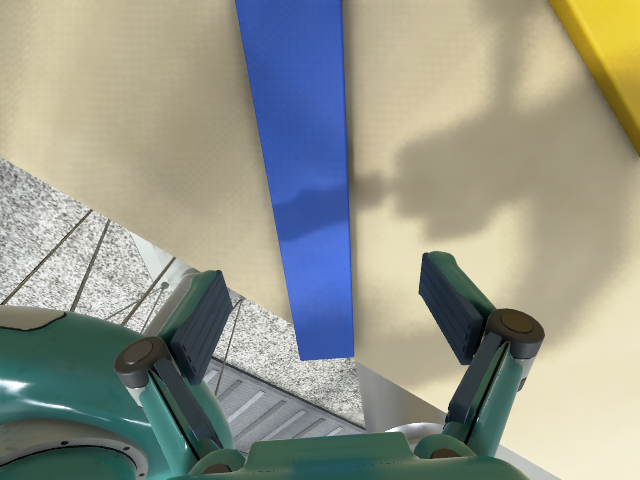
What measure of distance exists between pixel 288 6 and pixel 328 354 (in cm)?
24.2

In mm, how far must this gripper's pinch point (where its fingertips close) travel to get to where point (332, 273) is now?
63

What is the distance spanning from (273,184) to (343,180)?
4.3cm

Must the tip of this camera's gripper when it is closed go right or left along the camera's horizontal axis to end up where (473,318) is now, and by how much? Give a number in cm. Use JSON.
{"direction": "right", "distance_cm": 5.0}

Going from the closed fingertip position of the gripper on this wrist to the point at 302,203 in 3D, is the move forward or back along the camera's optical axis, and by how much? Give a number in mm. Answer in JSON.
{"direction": "forward", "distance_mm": 36}

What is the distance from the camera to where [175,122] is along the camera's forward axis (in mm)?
158

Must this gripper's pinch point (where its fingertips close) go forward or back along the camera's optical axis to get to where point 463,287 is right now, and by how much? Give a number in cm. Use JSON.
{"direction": "back", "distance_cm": 3.3}

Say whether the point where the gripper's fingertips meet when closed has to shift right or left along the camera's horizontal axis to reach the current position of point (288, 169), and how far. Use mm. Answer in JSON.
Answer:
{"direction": "left", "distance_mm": 21}

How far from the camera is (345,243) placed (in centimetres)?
18.6

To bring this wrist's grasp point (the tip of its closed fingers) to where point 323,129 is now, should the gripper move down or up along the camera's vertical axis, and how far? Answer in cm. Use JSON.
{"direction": "up", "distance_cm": 8.2}

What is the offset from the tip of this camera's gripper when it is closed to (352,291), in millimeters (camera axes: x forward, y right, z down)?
(86, 25, 22)

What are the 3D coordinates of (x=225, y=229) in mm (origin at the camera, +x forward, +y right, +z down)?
(192, -68, -8)

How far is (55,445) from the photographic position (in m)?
0.25

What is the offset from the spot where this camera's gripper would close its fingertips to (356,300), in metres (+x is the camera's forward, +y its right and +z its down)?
(0.091, 0.029, 0.031)

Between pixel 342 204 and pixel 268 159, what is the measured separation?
0.174 feet

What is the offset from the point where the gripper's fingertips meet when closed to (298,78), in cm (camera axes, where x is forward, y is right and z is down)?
(0.4, -1.3, -10.4)

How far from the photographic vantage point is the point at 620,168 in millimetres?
176

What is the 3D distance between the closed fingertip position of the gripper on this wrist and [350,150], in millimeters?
85

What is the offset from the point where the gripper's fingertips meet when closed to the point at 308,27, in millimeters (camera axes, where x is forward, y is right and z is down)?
(-6, -7, -123)

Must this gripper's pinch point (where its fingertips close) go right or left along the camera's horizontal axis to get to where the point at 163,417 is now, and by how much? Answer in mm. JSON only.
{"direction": "left", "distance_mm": 46}
